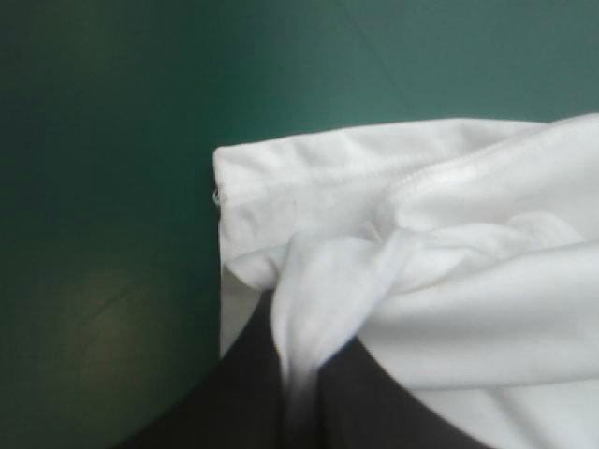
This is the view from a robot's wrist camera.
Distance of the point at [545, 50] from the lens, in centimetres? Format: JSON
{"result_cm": 19.7}
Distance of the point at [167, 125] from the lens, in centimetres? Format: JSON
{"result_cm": 20.1}
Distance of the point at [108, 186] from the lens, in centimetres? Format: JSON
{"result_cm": 20.0}
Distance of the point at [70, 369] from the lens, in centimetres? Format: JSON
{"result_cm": 19.6}
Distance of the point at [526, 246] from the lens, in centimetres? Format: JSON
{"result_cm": 16.5}
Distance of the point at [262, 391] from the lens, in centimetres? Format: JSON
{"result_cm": 7.3}
